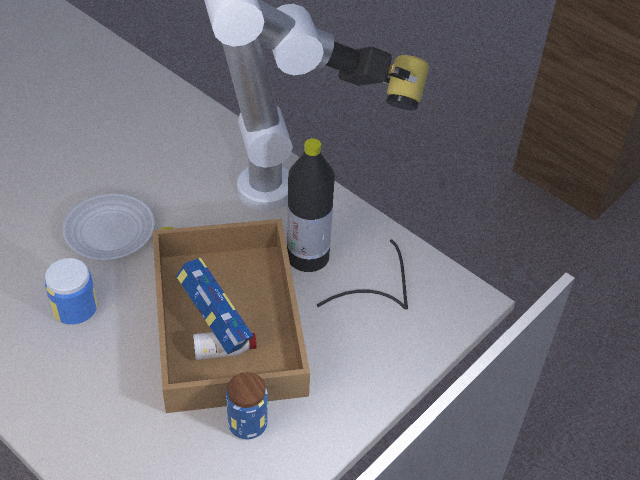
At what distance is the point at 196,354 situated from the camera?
5.846ft

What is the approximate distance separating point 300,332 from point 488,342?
4.269ft

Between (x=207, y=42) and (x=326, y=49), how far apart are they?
7.010ft

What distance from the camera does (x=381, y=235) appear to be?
80.63 inches

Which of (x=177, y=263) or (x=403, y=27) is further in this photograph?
(x=403, y=27)

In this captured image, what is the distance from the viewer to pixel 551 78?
10.183 feet

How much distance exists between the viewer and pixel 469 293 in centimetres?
195.0

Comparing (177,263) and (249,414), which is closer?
(249,414)

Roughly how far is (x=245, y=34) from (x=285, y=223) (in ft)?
1.533

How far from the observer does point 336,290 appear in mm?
1943

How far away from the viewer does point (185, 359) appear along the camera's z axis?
5.951 feet

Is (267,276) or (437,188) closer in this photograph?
(267,276)

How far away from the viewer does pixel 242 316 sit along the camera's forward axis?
1.887m

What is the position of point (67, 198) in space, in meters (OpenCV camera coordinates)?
(-0.544, -0.089, 2.087)

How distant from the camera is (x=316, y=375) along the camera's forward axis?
180.4 cm

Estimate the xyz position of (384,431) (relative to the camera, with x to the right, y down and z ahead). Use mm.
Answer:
(116, 345, 1743)

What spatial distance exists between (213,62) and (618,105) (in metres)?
1.605
